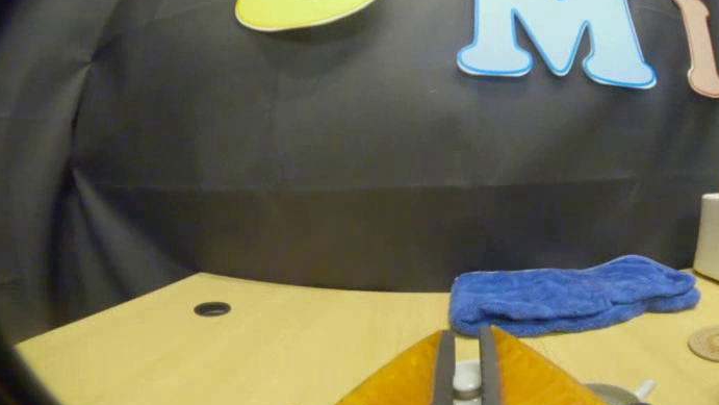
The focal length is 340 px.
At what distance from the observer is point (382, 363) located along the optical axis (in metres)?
0.29

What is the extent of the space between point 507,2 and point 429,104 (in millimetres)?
260

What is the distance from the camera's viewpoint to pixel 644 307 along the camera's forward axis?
11.10 inches

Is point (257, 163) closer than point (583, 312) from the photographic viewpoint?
No

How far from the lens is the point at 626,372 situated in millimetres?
190

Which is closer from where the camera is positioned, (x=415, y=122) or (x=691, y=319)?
(x=691, y=319)

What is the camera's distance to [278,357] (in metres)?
0.30

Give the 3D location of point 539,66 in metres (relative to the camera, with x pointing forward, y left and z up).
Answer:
(0.425, -0.269, 0.248)

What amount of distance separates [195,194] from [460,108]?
480 millimetres

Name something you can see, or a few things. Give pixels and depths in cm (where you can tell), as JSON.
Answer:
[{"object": "teapot lid", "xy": [467, 391]}, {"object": "blue towel", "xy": [570, 292], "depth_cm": 34.2}]

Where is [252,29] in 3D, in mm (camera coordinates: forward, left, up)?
(510, 221, 338)

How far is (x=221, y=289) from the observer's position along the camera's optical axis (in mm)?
506

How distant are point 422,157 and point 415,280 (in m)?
0.21

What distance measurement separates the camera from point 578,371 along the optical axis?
0.22m

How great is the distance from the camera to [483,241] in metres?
0.46

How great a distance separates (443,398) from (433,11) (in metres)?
0.58

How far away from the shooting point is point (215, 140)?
53.2 cm
